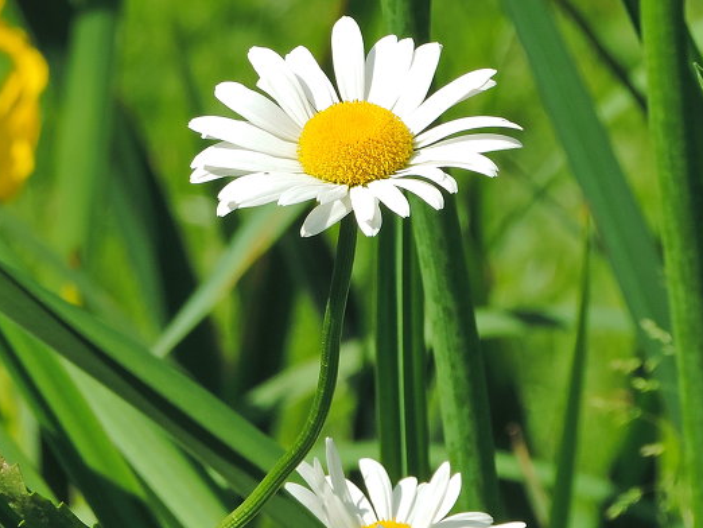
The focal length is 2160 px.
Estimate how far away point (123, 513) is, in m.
0.501
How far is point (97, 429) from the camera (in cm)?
50.8
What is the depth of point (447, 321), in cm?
42.4
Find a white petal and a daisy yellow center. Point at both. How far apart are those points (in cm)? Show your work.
White petal: pixel (243, 136), depth ≈ 36.5 cm
Daisy yellow center: pixel (356, 143), depth ≈ 35.6 cm
Offset across the image ≈ 1.8 cm
Depth offset = 36.5 - 35.6 = 0.9 cm
Total distance = √(offset across the image² + depth offset²) = √(1.8² + 0.9²) = 2.0 cm
